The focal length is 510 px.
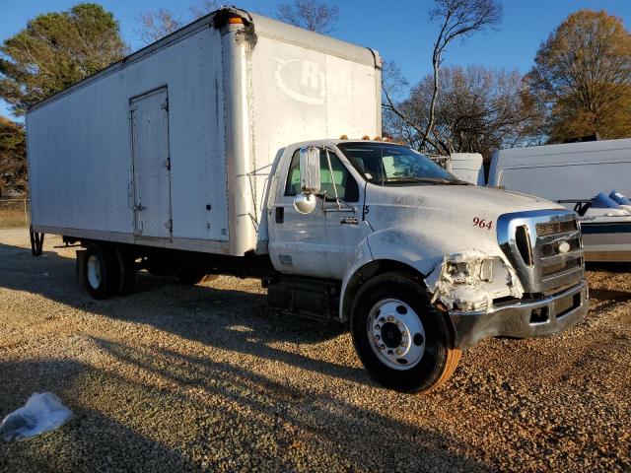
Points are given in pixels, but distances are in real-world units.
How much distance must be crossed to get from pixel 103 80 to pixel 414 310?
20.8ft

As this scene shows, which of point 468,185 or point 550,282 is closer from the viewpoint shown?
point 550,282

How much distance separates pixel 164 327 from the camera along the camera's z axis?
6.48 m

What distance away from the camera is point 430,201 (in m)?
4.32

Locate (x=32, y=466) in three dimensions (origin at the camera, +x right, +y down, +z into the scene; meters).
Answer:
(-1.79, 1.46, 3.21)

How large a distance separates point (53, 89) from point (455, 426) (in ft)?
113

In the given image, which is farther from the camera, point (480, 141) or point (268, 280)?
point (480, 141)

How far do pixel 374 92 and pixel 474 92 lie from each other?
25564 mm

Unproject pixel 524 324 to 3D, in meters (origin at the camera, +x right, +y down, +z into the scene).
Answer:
(1.60, 0.68, 3.88)

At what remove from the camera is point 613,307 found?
6.81 meters

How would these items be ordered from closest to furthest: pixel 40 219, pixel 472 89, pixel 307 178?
pixel 307 178 < pixel 40 219 < pixel 472 89

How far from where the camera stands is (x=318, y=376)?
4.62 metres

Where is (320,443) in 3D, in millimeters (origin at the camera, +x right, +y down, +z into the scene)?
(36, 1394, 3402)

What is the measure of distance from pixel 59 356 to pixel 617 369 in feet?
18.0

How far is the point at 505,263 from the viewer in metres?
3.88

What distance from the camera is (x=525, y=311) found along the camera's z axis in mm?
3855

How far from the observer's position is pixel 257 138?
18.3 ft

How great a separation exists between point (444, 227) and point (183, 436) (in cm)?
253

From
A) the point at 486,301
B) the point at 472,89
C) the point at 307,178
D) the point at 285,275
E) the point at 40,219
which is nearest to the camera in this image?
the point at 486,301

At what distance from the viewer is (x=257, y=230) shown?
18.5 ft

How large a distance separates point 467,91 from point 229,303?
2626 centimetres

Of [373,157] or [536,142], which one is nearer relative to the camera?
[373,157]

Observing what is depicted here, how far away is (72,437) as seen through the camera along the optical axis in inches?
140
